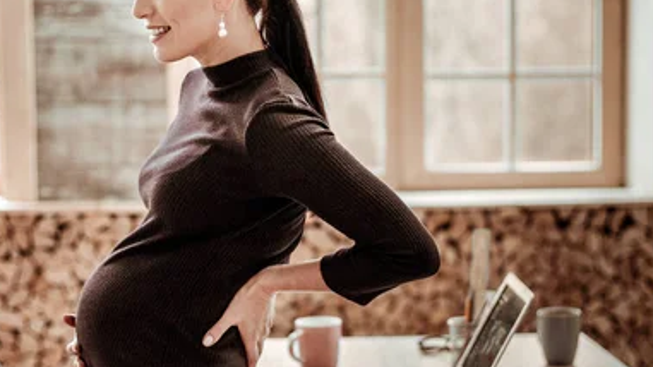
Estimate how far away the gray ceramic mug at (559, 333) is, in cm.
231.4
